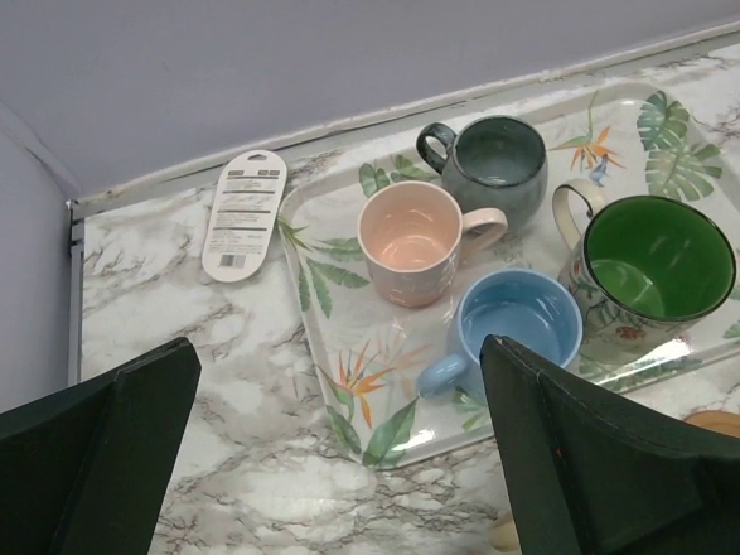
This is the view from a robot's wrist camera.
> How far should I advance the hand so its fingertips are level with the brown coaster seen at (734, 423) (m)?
The brown coaster seen at (734, 423) is 0.08 metres ahead.
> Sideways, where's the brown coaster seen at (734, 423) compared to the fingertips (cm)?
Just about 31 centimetres to the right.
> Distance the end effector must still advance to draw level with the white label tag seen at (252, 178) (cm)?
The white label tag seen at (252, 178): 36 centimetres.
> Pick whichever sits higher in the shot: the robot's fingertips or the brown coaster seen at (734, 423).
The robot's fingertips are higher in the shot.
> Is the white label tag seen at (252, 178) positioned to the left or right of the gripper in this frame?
My answer: left.
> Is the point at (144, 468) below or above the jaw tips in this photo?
The point at (144, 468) appears below the jaw tips in the photo.
